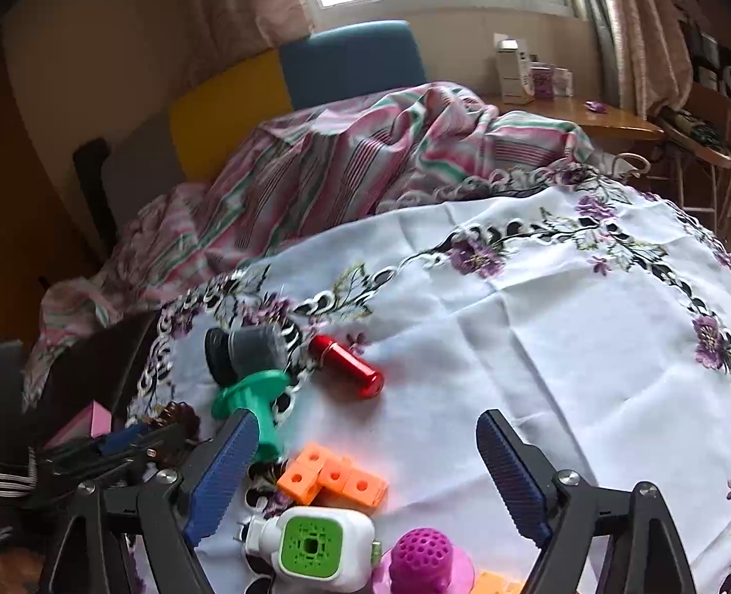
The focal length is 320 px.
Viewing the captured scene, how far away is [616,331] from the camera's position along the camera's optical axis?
0.689 ft

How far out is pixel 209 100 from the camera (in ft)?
2.340

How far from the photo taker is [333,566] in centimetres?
11.5

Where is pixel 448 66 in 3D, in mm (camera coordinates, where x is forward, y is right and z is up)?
(895, 299, 853)

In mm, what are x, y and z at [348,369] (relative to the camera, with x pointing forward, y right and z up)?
(236, -13, -56)

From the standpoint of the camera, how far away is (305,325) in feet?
1.020

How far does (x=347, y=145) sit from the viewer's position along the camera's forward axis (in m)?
0.454

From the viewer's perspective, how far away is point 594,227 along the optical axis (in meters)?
0.306

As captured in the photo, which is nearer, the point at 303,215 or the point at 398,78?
the point at 303,215

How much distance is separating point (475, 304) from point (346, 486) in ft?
0.598

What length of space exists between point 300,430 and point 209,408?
103 millimetres

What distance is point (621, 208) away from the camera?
0.322 meters

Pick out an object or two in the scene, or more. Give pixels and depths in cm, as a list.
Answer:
- orange cubes (333, 478): 17.6 cm

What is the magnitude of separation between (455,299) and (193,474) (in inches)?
10.01

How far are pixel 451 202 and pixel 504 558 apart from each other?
1.295 ft

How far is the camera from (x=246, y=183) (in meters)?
0.615

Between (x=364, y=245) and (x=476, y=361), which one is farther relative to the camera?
(x=364, y=245)

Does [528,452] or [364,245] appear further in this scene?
[364,245]
